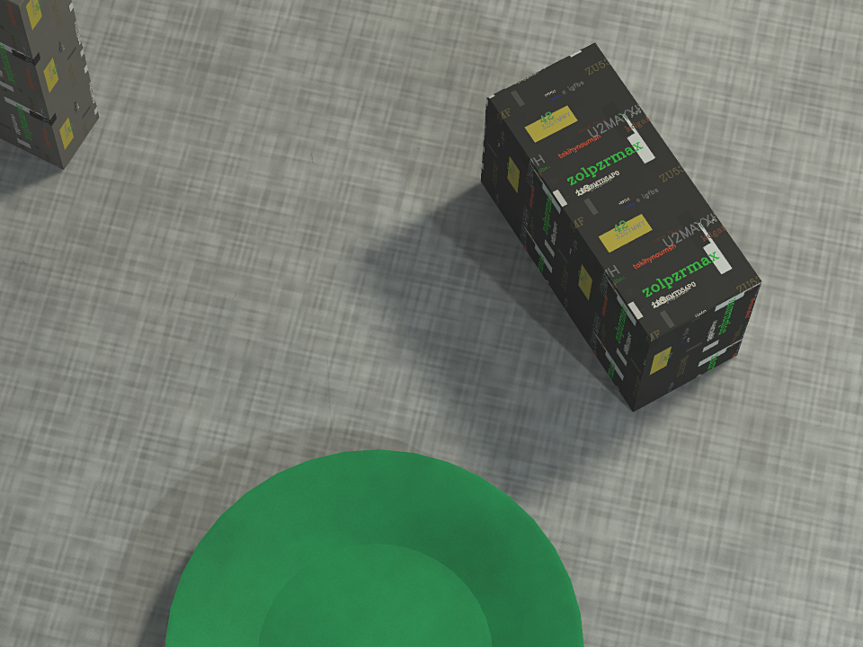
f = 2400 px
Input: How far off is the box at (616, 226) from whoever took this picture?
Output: The box at (616, 226) sits about 119cm away.
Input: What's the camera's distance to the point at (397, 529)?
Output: Roughly 122cm from the viewpoint.
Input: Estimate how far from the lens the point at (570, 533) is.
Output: 123cm, roughly.
